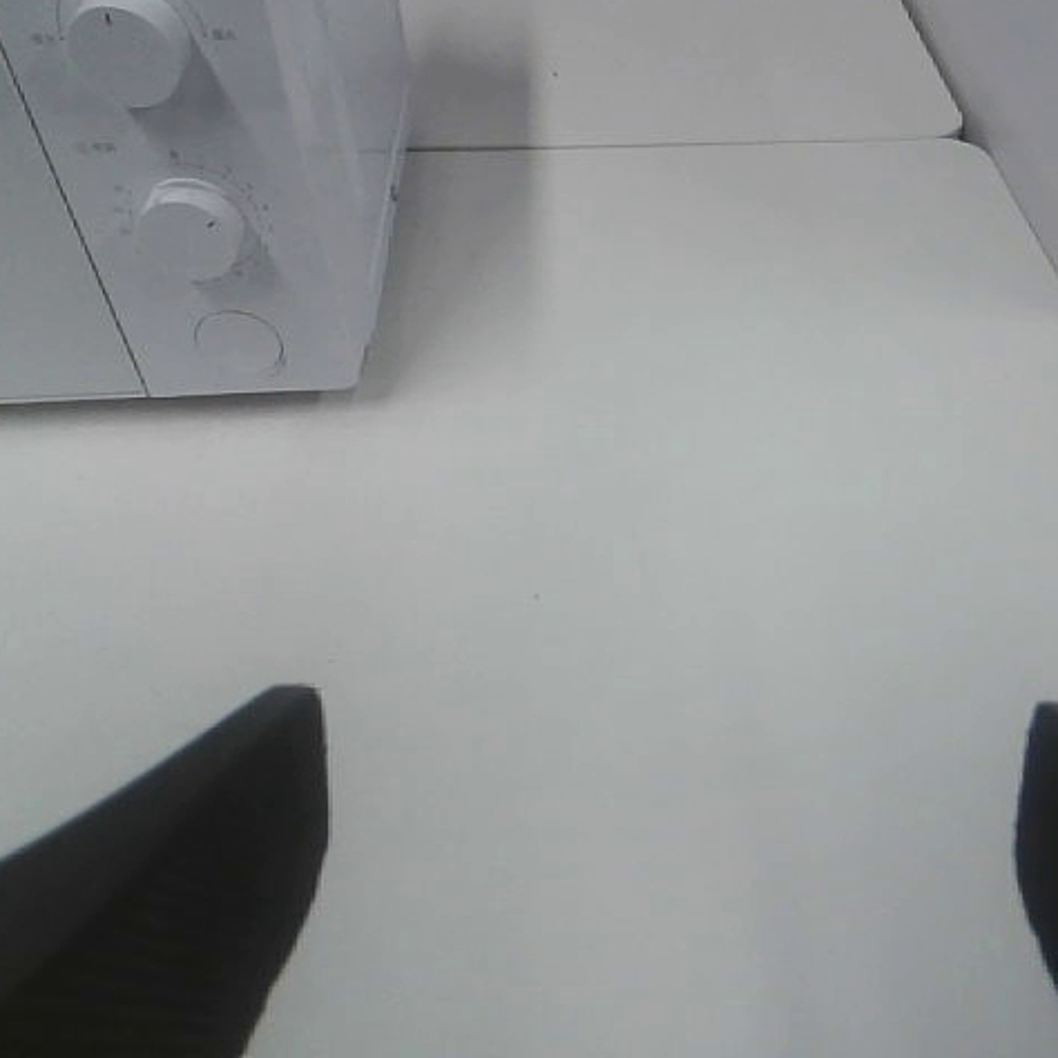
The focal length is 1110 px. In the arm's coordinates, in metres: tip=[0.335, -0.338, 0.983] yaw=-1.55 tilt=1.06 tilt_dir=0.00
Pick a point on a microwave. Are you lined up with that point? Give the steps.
Microwave: pixel (186, 188)
Where the gripper would land if lowered vertically: below the picture
Offset right in the picture ≈ -0.178 m
Offset up in the picture ≈ 0.308 m
Picture right, in the arm's axes = (cos(yaw), sin(yaw)) = (cos(-1.55), sin(-1.55)) = (0.021, -1.000)
Picture up, in the arm's axes = (-sin(yaw), cos(yaw)) = (1.000, 0.021)
Move = offset right * picture right + offset up * picture up = -0.178 * (0.021, -1.000) + 0.308 * (1.000, 0.021) = (0.304, 0.184) m
New position = tip + move = (0.335, -0.338) + (0.304, 0.184) = (0.639, -0.154) m
Length of the move = sqrt(0.304^2 + 0.184^2) = 0.355 m
Lined up (within 0.02 m)? 0.355 >= 0.02, so no
